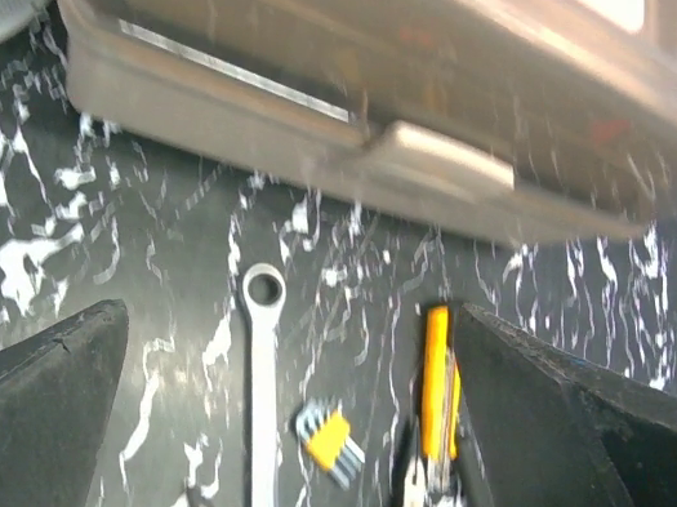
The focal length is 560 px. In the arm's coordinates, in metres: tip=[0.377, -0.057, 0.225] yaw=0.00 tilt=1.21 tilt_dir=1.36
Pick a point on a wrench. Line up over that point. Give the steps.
Wrench: at (263, 276)
Where the gripper would land: (116, 364)
Error right in the picture: about 0.093 m
Error up in the picture: about 0.064 m
Picture right, in the arm's axes = (cos(yaw), sin(yaw)) = (cos(0.00), sin(0.00)) = (1.000, 0.000)
Picture up, in the arm's axes = (-sin(yaw), cos(yaw)) = (0.000, 1.000)
Move = error right * picture right + error up * picture up = 0.093 * (1.000, 0.000) + 0.064 * (0.000, 1.000) = (0.093, 0.064) m
Target = tip + move = (0.377, -0.057) + (0.093, 0.064) = (0.470, 0.007) m
Distance to move = sqrt(0.093^2 + 0.064^2) = 0.113 m
Lined up before the move (within 0.02 m)? 0.113 >= 0.02, so no
